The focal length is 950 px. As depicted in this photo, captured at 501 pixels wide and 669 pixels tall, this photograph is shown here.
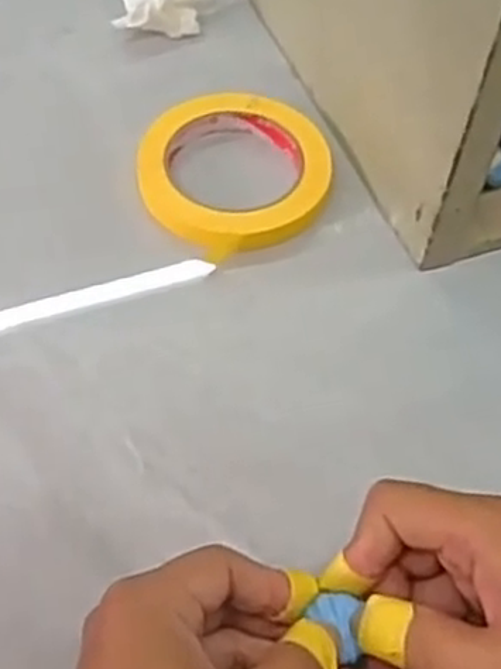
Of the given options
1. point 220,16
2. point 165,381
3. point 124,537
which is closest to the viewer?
point 124,537

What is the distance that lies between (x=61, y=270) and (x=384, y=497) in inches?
8.71

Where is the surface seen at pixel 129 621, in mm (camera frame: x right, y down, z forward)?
(-43, 99, 338)

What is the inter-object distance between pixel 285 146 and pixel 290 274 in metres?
0.094

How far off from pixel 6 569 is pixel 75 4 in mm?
401

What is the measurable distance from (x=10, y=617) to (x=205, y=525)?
0.305 ft

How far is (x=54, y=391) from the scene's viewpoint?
46.4 cm

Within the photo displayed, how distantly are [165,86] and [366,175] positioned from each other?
0.137 m

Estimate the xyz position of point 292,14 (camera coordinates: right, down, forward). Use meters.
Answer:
(0.027, -0.202, 0.588)

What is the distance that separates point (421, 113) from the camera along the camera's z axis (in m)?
0.470

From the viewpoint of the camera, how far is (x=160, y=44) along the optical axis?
0.611 metres

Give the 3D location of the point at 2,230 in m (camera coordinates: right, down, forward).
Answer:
(-0.139, -0.058, 0.519)

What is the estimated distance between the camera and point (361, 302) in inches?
19.87

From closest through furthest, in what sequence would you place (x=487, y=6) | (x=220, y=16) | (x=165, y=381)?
(x=487, y=6), (x=165, y=381), (x=220, y=16)

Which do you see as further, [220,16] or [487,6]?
[220,16]

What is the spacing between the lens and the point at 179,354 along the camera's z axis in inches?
19.09

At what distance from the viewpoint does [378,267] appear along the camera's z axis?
0.517 metres

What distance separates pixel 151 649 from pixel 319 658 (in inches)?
2.67

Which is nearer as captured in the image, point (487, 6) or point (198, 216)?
point (487, 6)

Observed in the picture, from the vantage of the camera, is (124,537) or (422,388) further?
(422,388)

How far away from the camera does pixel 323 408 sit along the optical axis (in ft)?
1.558

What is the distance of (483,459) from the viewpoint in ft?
1.515

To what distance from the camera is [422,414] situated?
1.557ft
